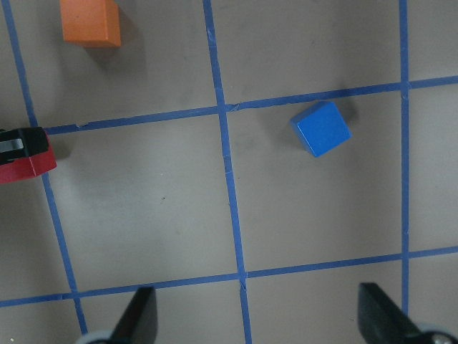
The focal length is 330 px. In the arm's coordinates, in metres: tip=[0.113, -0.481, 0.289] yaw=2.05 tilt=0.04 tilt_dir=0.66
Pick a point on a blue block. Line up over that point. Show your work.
Blue block: at (320, 127)
Where the gripper would land: (237, 181)
Error right in the image ≈ 0.097 m
Error up in the image ≈ 0.071 m
Image right, in the arm's axes = (cos(yaw), sin(yaw)) = (cos(2.05), sin(2.05)) = (-0.461, 0.887)
Image up, in the arm's axes = (-sin(yaw), cos(yaw)) = (-0.887, -0.461)
Move = error right × image right + error up × image up = 0.097 × (-0.461, 0.887) + 0.071 × (-0.887, -0.461) = (-0.108, 0.053) m
Goal = tip + move = (0.113, -0.481) + (-0.108, 0.053) = (0.005, -0.428) m
Length of the move = √((-0.108)² + 0.053²) = 0.120 m
Lined up to begin with (within 0.02 m)? 0.120 ≥ 0.02, so no
